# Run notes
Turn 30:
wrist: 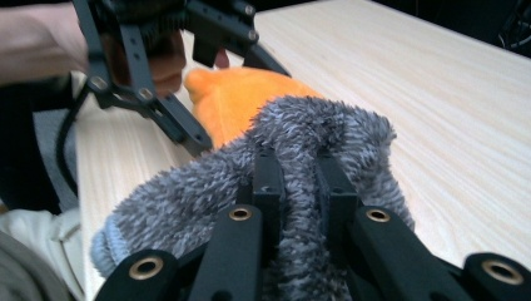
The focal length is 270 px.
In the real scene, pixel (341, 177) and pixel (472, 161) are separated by 10 in, point to point.
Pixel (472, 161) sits 10 in from the camera.
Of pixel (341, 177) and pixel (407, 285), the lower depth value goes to pixel (407, 285).
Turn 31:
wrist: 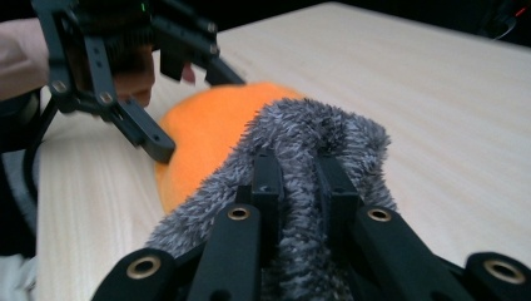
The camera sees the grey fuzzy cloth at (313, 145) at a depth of 4 in.
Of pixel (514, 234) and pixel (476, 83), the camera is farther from pixel (476, 83).
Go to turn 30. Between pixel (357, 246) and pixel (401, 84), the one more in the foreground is pixel (357, 246).
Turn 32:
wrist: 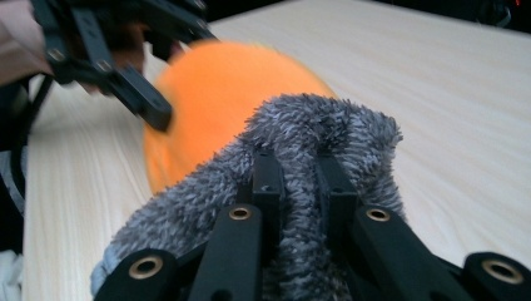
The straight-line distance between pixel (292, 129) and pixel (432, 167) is 7 in.
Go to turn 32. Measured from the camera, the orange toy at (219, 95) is 5 in away.
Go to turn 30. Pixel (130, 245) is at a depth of 3 in.
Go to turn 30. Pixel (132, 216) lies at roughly 3 in from the camera.
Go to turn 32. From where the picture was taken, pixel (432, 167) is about 8 in away.
